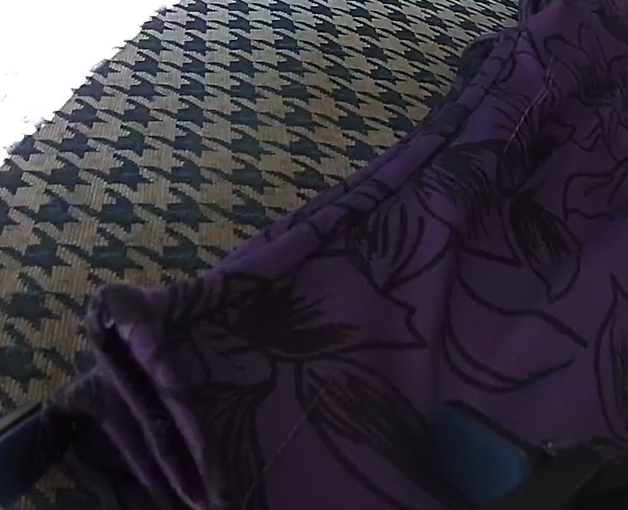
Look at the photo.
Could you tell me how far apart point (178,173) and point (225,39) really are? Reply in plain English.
Somewhere around 12.8 cm.
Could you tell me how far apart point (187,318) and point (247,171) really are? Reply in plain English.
Somewhere around 11.6 cm.
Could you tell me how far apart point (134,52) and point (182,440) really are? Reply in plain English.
Somewhere around 25.7 cm.
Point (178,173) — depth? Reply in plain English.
24.9 cm or so.
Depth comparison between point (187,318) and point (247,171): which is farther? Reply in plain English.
That would be point (247,171).
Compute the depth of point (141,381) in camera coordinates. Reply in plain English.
Close to 12.7 cm.
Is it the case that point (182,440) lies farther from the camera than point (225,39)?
nope
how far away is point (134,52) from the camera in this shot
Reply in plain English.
31.4 cm, roughly.
